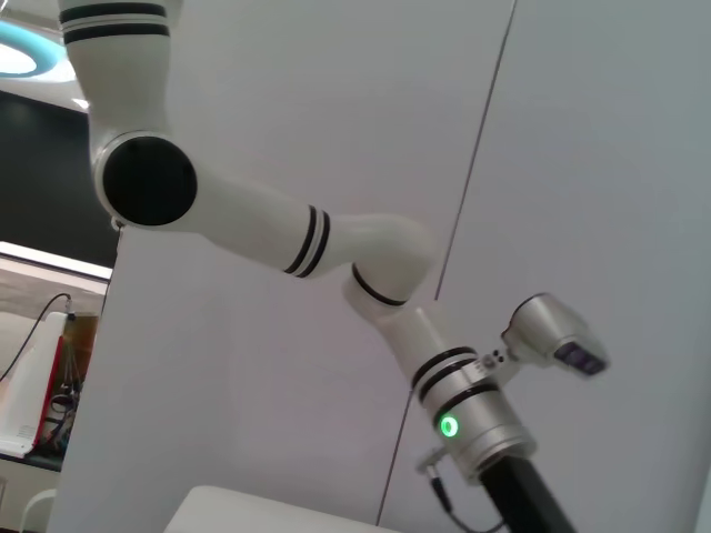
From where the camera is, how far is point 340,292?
2.418 feet

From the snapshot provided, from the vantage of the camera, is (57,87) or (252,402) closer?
(252,402)

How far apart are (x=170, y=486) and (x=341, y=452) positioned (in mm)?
187

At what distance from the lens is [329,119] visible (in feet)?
2.370

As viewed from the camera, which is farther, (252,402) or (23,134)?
(23,134)

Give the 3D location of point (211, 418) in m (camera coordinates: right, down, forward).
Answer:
(-0.164, 0.162, 0.732)

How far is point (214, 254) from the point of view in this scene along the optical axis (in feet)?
2.383

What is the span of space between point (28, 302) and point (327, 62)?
2.980 meters

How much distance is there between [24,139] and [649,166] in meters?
3.740

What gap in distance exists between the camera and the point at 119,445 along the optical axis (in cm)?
72.8

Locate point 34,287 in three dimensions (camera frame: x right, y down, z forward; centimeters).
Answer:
(-166.6, 9.2, 344.9)

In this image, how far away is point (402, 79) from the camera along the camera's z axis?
72.5cm

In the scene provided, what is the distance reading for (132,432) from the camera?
0.728 m

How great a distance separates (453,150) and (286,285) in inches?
9.24

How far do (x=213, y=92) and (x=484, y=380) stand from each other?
42.0 centimetres

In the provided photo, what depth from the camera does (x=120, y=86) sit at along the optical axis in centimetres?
40.6

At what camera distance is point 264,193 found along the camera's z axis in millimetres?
441

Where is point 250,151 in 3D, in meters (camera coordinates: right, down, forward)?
(-0.120, -0.125, 0.719)

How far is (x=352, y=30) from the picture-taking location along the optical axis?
0.720 meters

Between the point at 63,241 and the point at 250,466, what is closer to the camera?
the point at 250,466

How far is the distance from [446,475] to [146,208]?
49.1cm
